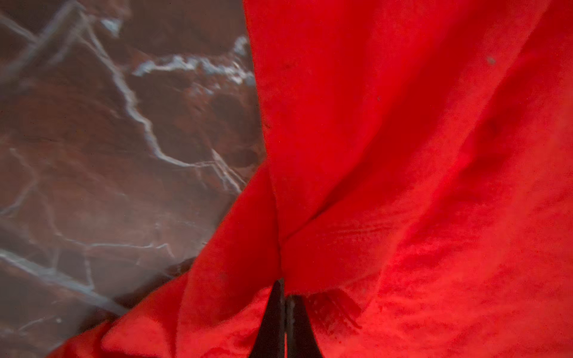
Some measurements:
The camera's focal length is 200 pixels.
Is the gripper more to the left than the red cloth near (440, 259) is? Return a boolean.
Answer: True
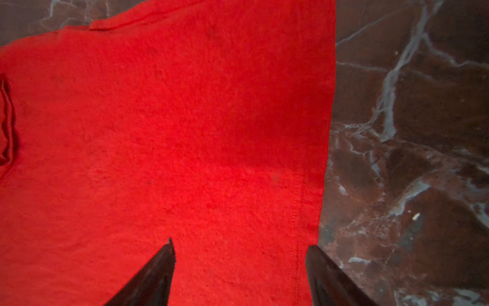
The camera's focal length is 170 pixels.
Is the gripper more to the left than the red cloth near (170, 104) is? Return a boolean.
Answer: False
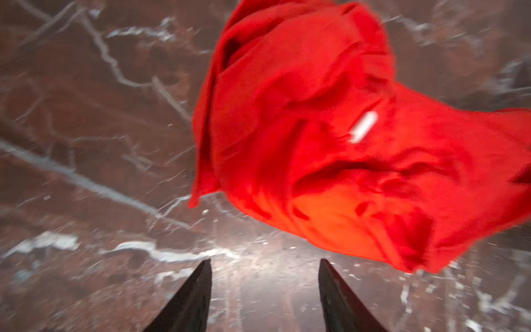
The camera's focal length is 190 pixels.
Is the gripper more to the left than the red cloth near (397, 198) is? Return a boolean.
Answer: True
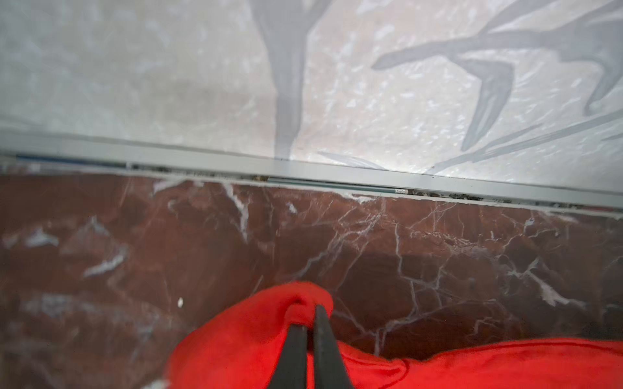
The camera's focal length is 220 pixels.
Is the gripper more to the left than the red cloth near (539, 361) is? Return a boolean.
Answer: True
